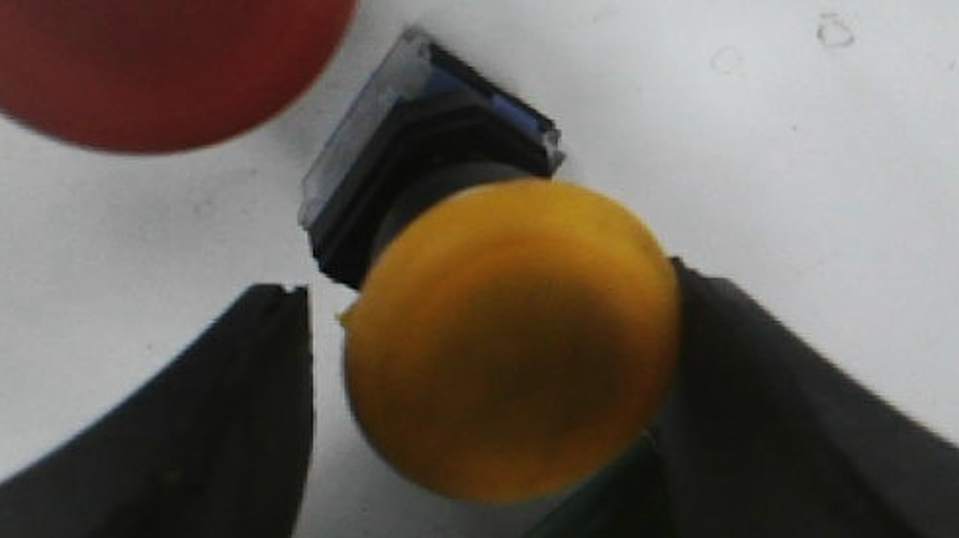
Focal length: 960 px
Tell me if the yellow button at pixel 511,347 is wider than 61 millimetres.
no
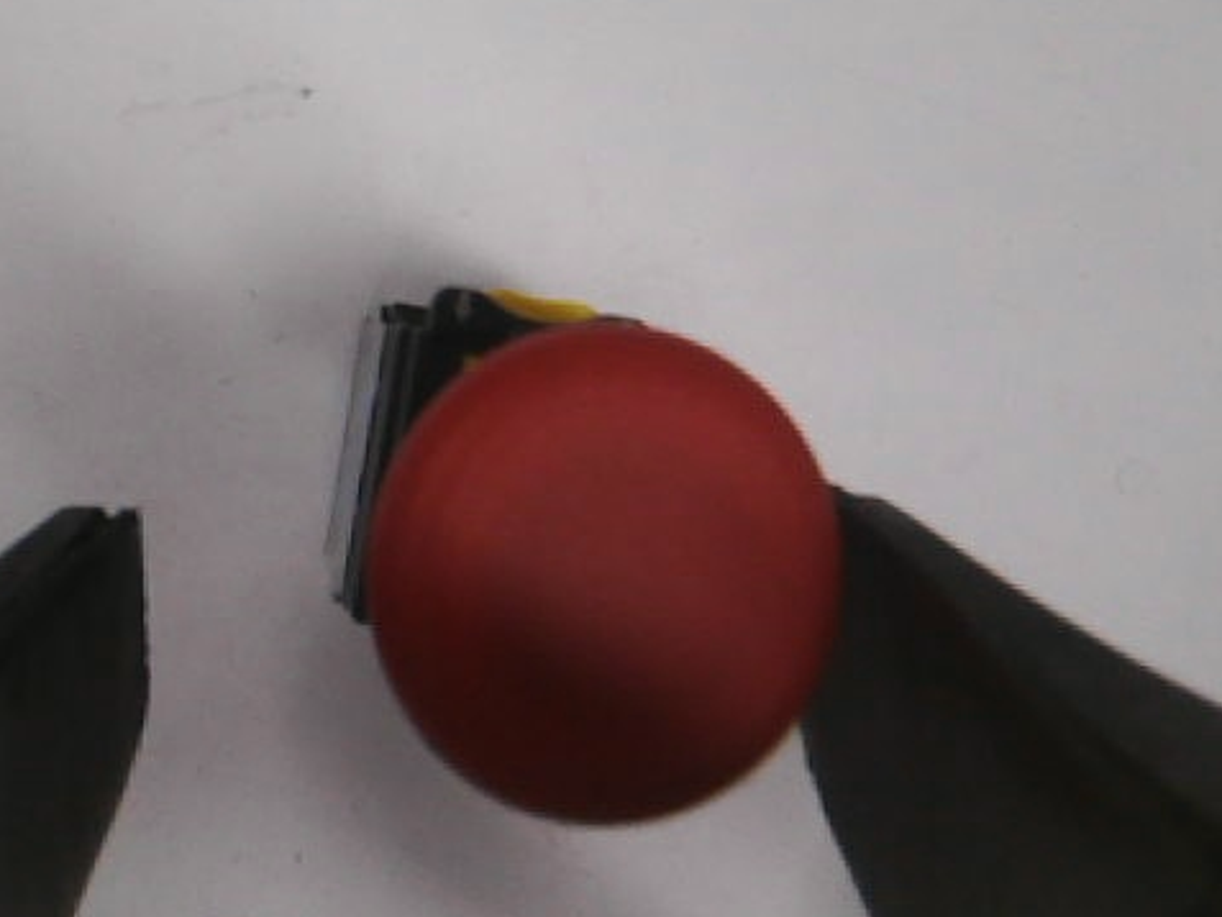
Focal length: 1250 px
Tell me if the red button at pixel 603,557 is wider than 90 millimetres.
no
